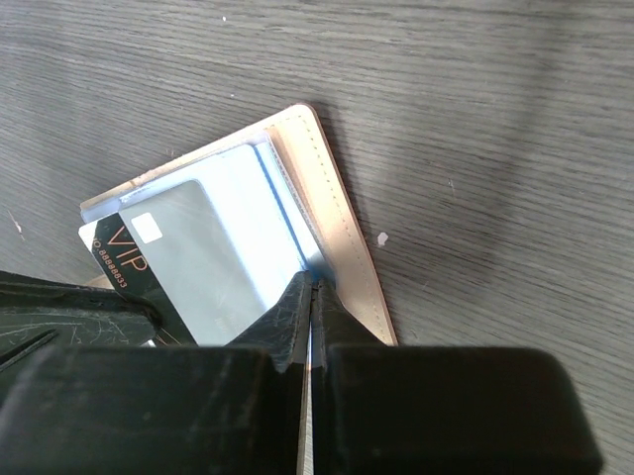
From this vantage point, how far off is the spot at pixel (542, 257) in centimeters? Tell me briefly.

Looks like 11 centimeters.

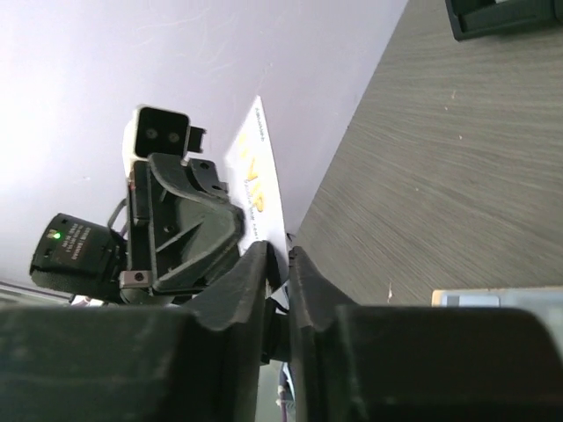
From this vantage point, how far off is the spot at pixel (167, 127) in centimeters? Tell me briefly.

Looks like 28 centimeters.

